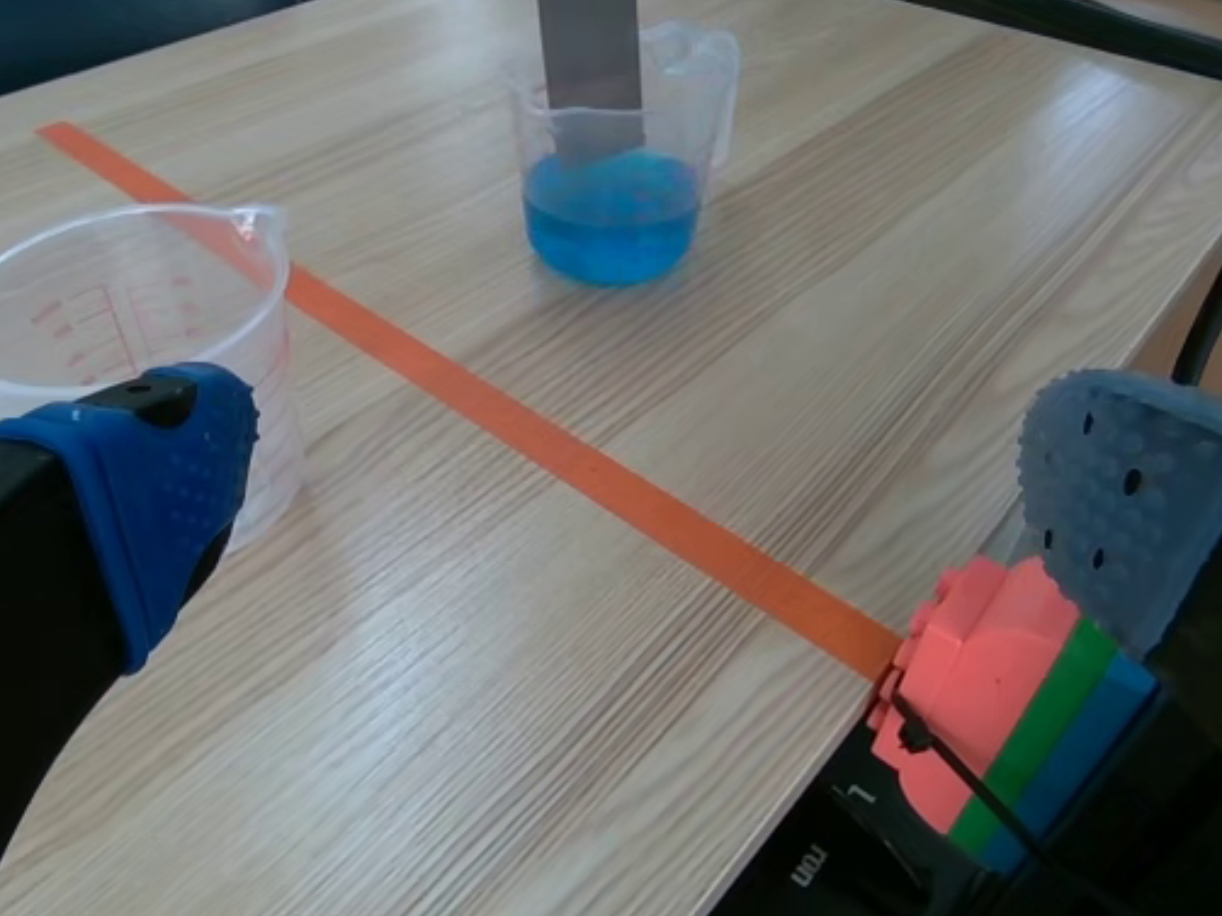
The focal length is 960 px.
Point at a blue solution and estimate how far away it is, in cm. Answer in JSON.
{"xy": [613, 222], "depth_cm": 39.4}
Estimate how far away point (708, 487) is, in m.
0.332
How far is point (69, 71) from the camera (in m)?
0.671
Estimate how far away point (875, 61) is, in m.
0.626
